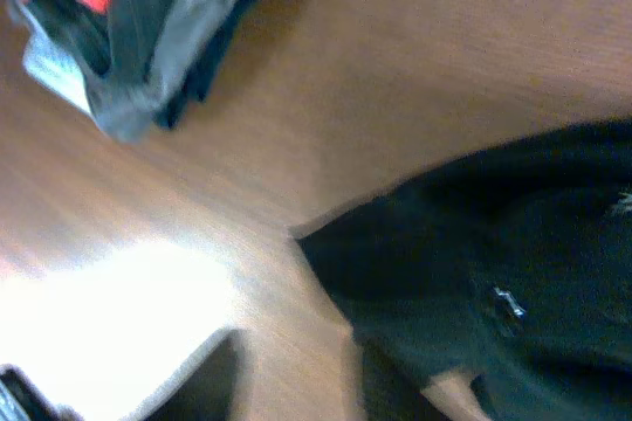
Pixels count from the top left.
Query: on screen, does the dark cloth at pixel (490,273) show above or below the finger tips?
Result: above
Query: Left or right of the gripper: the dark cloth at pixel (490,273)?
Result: right
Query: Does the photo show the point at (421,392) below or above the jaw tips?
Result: below
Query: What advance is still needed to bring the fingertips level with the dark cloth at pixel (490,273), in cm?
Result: 12.6
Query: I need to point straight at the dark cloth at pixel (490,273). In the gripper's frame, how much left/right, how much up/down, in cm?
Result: 12.0 right / 6.2 down
